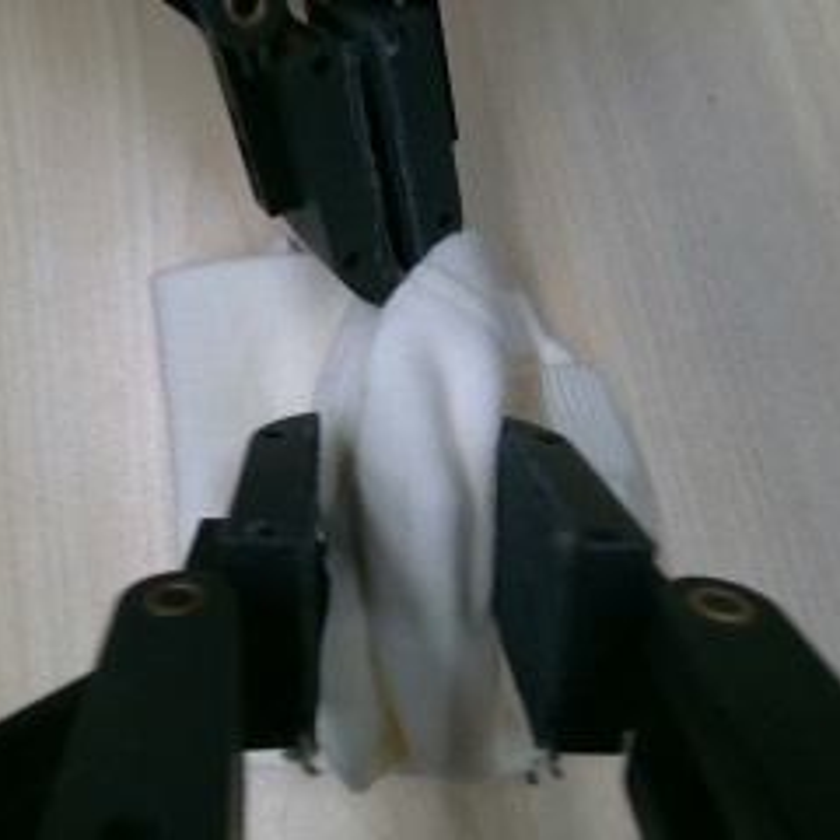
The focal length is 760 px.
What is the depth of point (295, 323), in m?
0.14
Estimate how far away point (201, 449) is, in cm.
12.1
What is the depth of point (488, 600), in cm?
8.3
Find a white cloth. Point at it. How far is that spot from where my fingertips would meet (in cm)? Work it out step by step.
Where the fingertips would meet: pixel (388, 464), depth ~ 11.2 cm
White cloth: pixel (439, 362), depth ~ 8.5 cm
Ahead = object depth - fingertip depth = 8.5 - 11.2 = -2.7 cm
Right of the fingertips ~ 0.4 cm
Down from the fingertips ~ -1.3 cm
Distance = sqrt(ahead**2 + right**2 + down**2) = sqrt((-2.7)**2 + 0.4**2 + (-1.3)**2) = 3.0 cm
